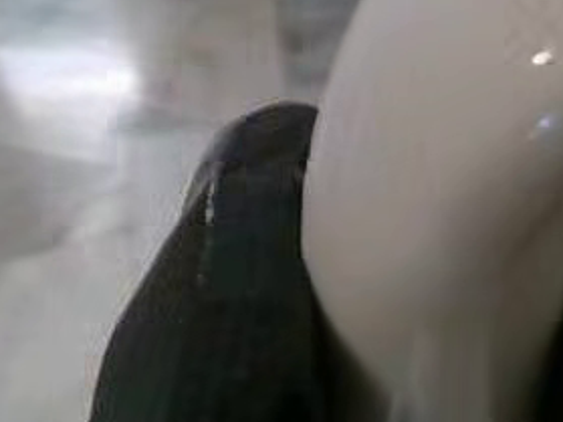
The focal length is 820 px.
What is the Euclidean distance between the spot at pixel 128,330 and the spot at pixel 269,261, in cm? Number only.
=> 1.2
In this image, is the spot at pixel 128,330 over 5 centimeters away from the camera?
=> yes
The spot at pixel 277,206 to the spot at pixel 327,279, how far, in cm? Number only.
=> 0.9
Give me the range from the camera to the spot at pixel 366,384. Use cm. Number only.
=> 6.4
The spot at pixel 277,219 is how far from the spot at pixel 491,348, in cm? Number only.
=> 2.0
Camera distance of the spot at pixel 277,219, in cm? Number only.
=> 6.7
